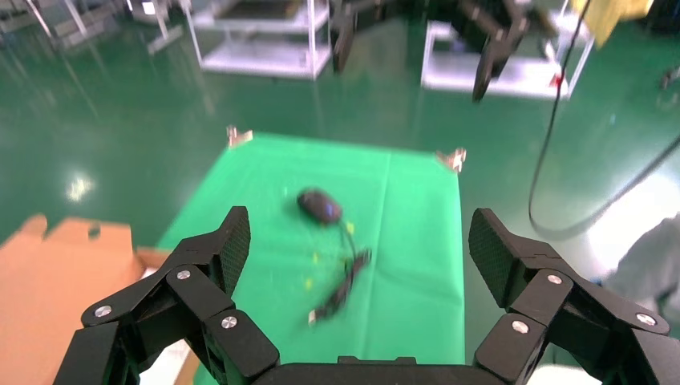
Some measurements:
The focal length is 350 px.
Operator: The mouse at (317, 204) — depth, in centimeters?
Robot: Somewhere near 66.8 centimeters.
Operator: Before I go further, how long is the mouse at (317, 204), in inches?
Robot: Maybe 3.5 inches.
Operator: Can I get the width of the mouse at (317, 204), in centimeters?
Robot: Somewhere near 5.4 centimeters.
